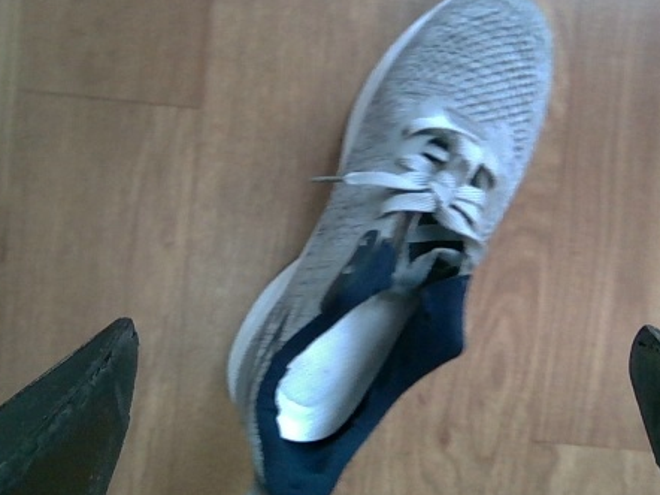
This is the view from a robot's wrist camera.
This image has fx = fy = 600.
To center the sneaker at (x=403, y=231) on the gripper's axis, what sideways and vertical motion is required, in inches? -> right by 0.8; down by 2.4
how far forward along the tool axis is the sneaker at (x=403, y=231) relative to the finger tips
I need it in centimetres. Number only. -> 13.2
